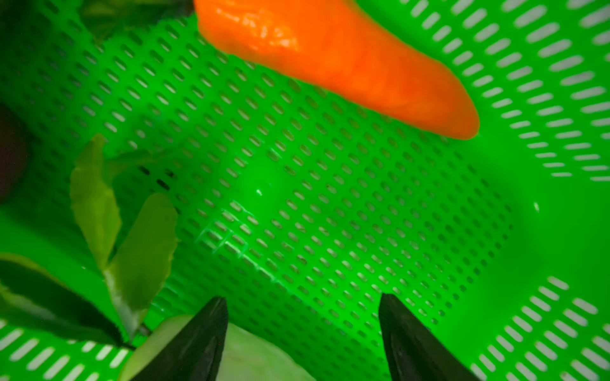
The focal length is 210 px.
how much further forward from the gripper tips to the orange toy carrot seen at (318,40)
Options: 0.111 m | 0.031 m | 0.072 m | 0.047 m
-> 0.047 m
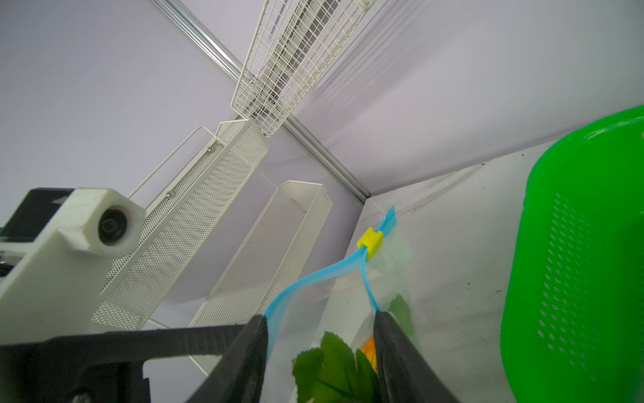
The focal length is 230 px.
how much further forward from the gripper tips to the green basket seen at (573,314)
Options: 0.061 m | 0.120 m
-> 0.061 m
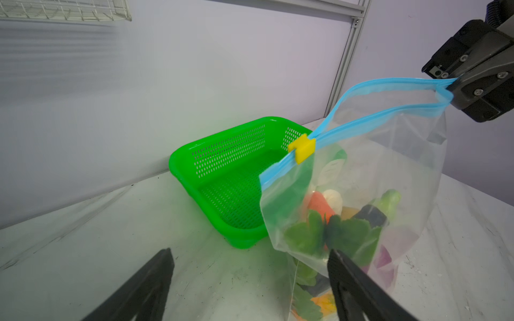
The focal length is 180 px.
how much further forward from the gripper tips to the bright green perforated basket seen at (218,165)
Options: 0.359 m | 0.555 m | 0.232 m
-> 0.359 m
